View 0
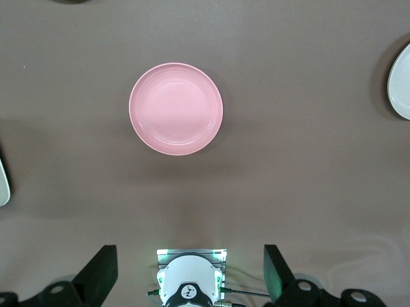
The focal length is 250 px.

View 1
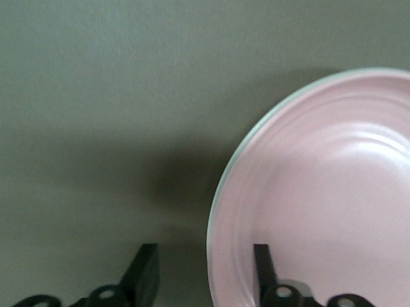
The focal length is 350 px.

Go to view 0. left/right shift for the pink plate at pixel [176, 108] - Left: 0.057 meters.
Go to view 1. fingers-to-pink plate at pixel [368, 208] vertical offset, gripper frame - Up: 0.007 meters.
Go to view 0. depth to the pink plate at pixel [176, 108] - 0.546 meters.
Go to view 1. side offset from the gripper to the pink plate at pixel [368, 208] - Right: 0.103 meters.
